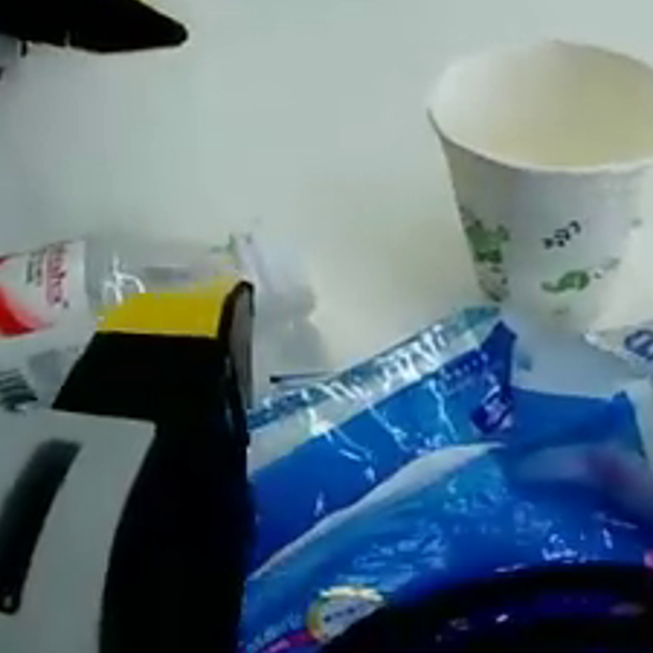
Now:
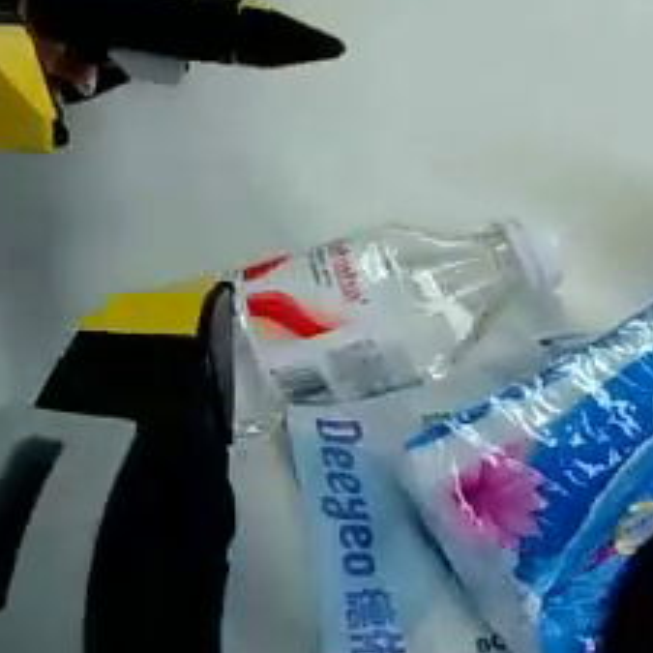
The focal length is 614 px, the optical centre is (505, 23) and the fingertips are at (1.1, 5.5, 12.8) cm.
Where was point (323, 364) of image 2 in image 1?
[24, 369]
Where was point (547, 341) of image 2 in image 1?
[277, 378]
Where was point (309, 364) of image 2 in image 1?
[10, 367]
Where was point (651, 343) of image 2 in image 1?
[388, 392]
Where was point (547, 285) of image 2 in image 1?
[286, 310]
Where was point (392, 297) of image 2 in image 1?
[94, 301]
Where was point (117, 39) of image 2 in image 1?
out of view
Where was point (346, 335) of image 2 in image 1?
[44, 339]
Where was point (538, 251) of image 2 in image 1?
[273, 266]
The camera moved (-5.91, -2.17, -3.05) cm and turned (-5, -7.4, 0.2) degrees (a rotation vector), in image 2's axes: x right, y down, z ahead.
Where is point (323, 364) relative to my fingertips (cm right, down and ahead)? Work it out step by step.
Match in image 1: (24, 369)
Lens distortion: too large to triangulate
Depth ~ 16.4 cm
Right of the camera ~ -5.7 cm
Down from the camera ~ 10.6 cm
From the fingertips = (right, down, depth) - fingertips = (-5.7, 10.6, 16.4) - (1.1, 5.5, 12.8) = (-6.8, 5.1, 3.6) cm
Would closing now pinch that exact spot? no
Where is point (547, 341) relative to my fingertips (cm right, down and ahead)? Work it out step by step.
Match in image 1: (277, 378)
Lens distortion: too large to triangulate
Depth ~ 19.8 cm
Right of the camera ~ 1.5 cm
Down from the camera ~ 11.3 cm
From the fingertips = (right, down, depth) - fingertips = (1.5, 11.3, 19.8) - (1.1, 5.5, 12.8) = (0.4, 5.8, 7.0) cm
Would closing now pinch that exact spot? no
